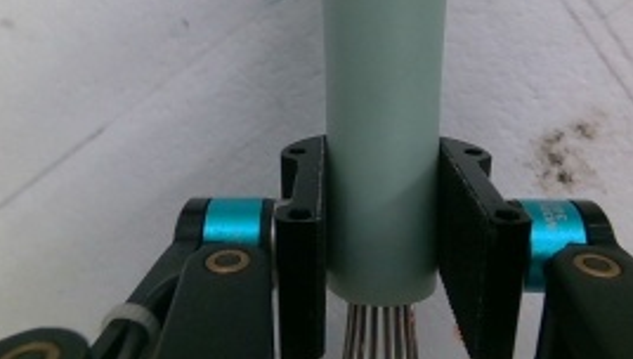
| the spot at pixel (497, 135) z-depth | 133 mm |
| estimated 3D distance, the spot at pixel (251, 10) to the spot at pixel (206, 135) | 35 mm |
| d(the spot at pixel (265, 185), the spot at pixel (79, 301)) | 60 mm |
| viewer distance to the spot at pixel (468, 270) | 81 mm |
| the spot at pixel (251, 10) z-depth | 135 mm |
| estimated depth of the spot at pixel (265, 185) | 137 mm |
